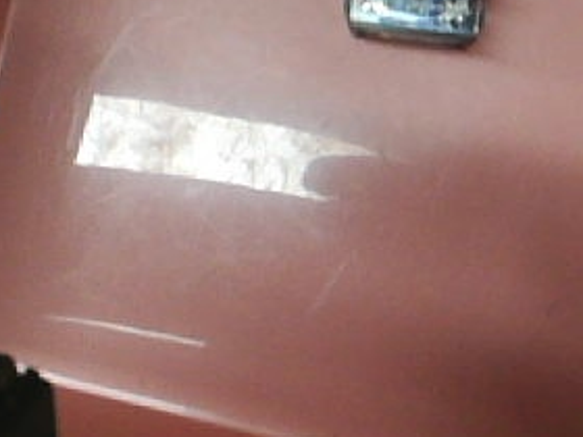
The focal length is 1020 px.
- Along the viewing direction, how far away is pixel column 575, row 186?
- About 27.9 cm from the camera.
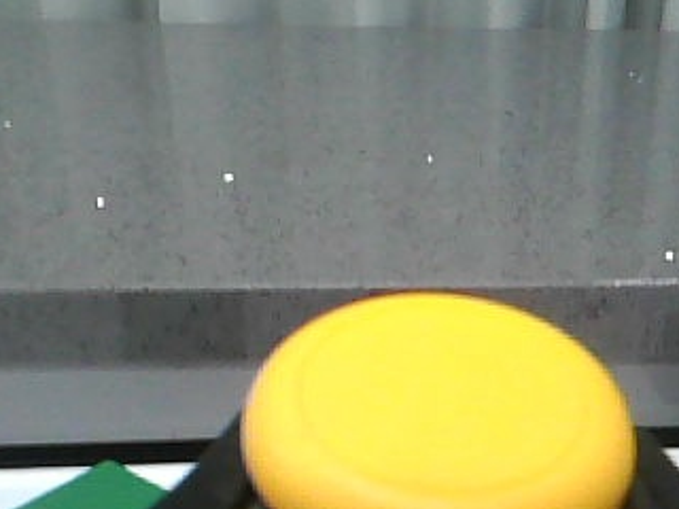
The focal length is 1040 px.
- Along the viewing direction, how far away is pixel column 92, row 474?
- About 42.3 cm from the camera.
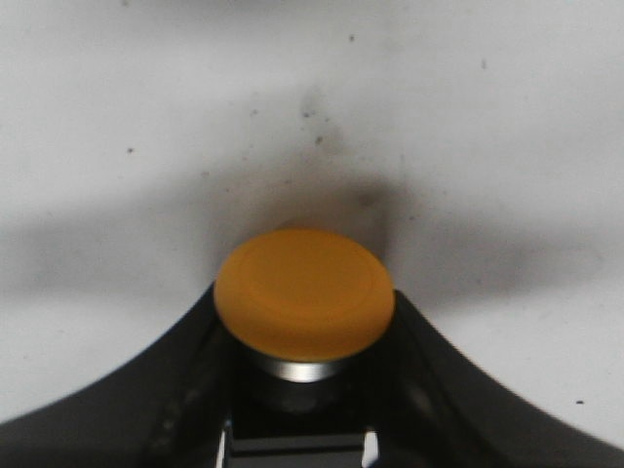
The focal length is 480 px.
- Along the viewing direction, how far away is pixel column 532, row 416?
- About 7.0 cm from the camera.
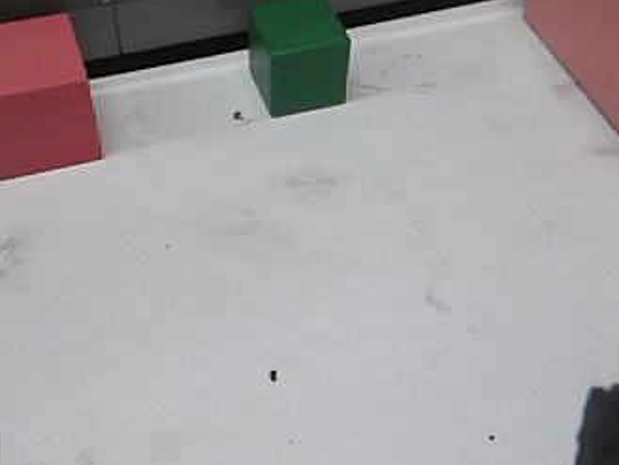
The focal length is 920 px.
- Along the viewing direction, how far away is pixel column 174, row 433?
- About 42.0 cm from the camera.
